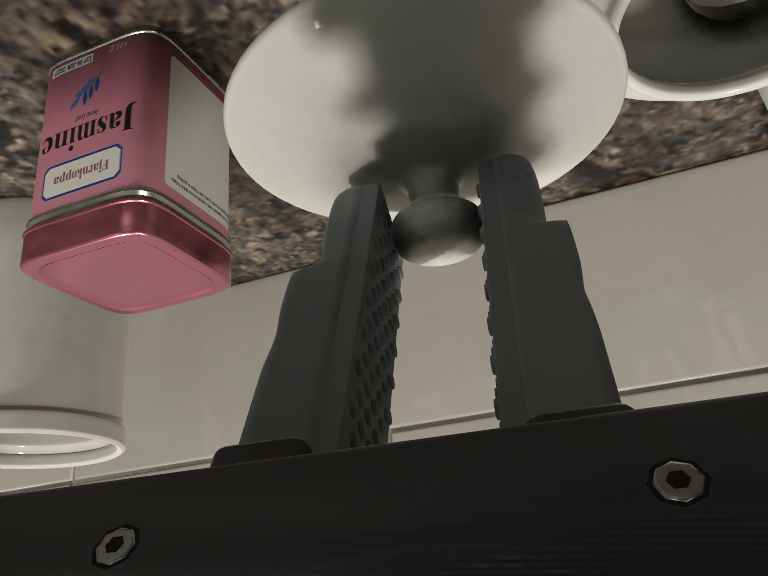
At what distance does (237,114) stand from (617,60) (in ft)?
0.25

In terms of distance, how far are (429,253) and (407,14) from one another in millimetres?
46

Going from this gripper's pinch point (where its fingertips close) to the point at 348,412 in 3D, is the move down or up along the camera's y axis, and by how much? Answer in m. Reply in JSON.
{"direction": "down", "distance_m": 0.033}

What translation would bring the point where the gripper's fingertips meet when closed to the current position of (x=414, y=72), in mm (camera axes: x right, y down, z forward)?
(-6, -22, -24)

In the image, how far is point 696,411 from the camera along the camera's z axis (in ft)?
0.20

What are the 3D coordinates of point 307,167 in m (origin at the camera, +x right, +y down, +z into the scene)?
(-0.016, -0.025, 0.150)

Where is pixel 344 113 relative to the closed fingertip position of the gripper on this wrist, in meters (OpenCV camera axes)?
(-0.019, -0.017, -0.017)

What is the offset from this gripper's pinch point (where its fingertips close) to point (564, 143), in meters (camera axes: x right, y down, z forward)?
(0.027, -0.015, 0.001)

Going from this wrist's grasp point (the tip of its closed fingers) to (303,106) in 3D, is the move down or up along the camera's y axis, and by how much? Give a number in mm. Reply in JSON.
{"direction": "up", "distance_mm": 18}

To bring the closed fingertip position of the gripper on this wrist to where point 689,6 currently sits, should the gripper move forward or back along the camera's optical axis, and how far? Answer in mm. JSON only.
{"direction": "forward", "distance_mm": 139}

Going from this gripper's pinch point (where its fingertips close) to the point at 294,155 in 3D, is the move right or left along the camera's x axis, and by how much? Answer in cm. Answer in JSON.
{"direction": "left", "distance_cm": 3.0}

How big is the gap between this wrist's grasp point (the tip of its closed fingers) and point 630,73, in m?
0.12

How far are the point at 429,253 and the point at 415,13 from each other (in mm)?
46

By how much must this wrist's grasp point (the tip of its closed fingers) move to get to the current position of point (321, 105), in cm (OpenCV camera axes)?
(-2.3, -1.8, -1.7)

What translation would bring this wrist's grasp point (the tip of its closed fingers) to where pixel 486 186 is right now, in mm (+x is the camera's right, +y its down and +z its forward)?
(8, -3, -18)

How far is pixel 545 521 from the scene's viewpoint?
0.06 meters

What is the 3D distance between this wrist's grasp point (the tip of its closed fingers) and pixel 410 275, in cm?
41.9

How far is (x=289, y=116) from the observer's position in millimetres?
138

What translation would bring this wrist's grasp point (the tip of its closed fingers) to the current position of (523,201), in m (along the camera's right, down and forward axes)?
(0.013, 0.001, -0.026)

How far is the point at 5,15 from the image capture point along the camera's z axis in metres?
0.34
